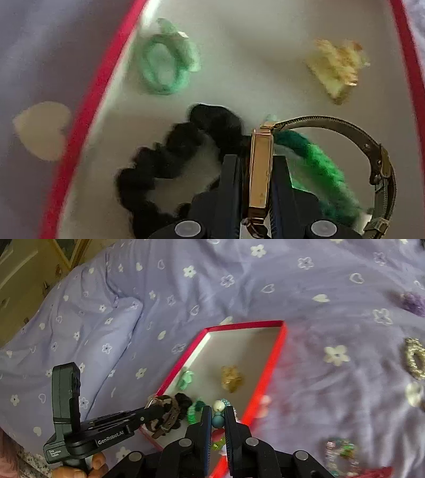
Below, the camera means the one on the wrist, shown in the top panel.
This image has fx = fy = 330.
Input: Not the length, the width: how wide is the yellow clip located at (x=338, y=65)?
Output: about 40 mm
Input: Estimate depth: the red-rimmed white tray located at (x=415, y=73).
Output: about 230 mm
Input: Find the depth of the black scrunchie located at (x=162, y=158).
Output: about 163 mm
